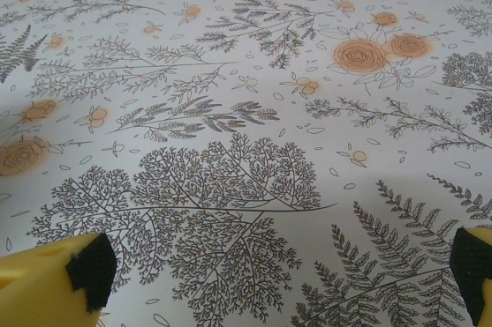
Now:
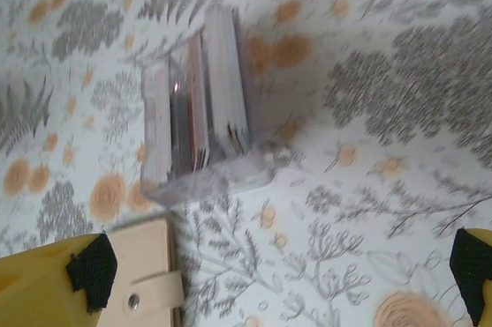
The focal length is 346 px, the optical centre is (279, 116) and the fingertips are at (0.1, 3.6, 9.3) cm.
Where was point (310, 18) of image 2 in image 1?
[61, 121]
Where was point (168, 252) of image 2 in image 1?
out of view
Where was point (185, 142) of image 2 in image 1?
out of view
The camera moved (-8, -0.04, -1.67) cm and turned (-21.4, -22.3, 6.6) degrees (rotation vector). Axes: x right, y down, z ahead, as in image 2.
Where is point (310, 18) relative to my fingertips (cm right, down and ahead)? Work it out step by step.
Match in image 1: (61, 121)
Lens distortion: small
With the camera's turn undone = (61, 121) rotated by (21.4, 22.3, -6.6) degrees = (208, 10)
Disparity in x = 208 - 310 = -102 px
Pixels from centre = 208 - 279 = -71 px
Depth = (focal length * move right - pixels from centre * move ahead) / disparity = (346 * (-8) - (-71) * (-1.67)) / (-102) = (-2768 - 118.57) / (-102) = -2886.57 / (-102) = 28.3 cm
Right of the camera = (x - centre x) * depth / focal length = (310 - 279) * 28.3 / 346 = 2.5 cm
Down from the camera = (y - centre y) * depth / focal length = (18 - 116) * 28.3 / 346 = -8.0 cm
Offset = (right, down, depth) - fingertips = (2.5, -8.0, 28.3) - (0.1, 3.6, 9.3) = (2.4, -11.6, 19.0) cm
Is that point where the fingertips would close? no
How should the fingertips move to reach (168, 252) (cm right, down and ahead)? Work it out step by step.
Match in image 1: out of view, so can't triangulate
Depth by eye ≈ 24.7 cm
Right of the camera = (x - centre x) * depth / focal length = (168 - 279) * 24.7 / 346 = -7.9 cm
Down from the camera = (y - centre y) * depth / focal length = (252 - 116) * 24.7 / 346 = 9.7 cm
Offset = (right, down, depth) - fingertips = (-7.9, 9.7, 24.7) - (0.1, 3.6, 9.3) = (-8.0, 6.1, 15.4) cm
Is that point where the fingertips would close? no
